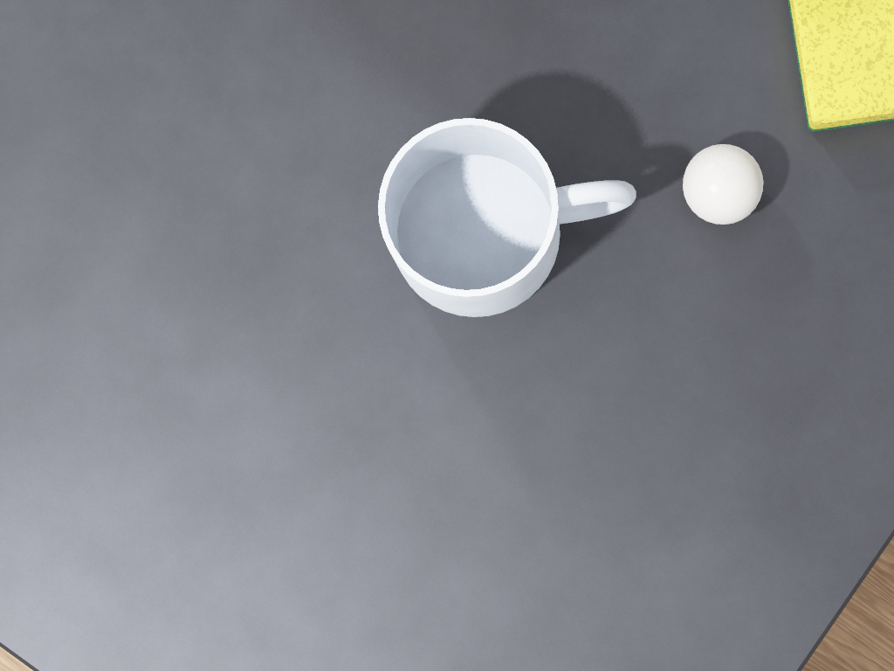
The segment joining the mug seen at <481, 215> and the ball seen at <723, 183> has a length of 0.12 meters.
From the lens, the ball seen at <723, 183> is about 1.21 meters away.
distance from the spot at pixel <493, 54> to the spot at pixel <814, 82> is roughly 0.16 meters
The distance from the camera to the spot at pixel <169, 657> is 1.24 meters.
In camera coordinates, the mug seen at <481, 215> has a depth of 1.25 meters.
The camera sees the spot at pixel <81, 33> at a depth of 1.27 meters.
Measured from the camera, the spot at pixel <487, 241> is 1.24 meters away.
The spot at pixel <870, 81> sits 1.22 meters from the camera.
